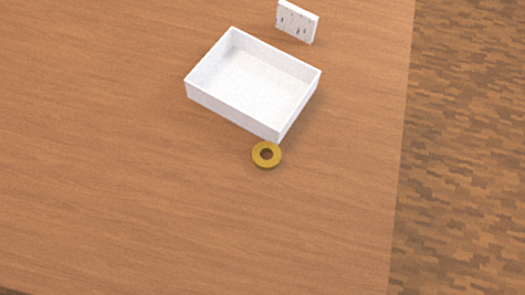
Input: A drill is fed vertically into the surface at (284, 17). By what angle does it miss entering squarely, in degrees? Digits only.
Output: 90
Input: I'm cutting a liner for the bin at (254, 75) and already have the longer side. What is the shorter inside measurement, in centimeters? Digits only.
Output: 20.1
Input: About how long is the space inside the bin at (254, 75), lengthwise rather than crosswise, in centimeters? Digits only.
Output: 25.6
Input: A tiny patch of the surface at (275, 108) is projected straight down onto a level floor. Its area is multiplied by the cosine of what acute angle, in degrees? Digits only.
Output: 0
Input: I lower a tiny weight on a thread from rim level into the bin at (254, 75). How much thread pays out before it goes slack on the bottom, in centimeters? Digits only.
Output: 6.5
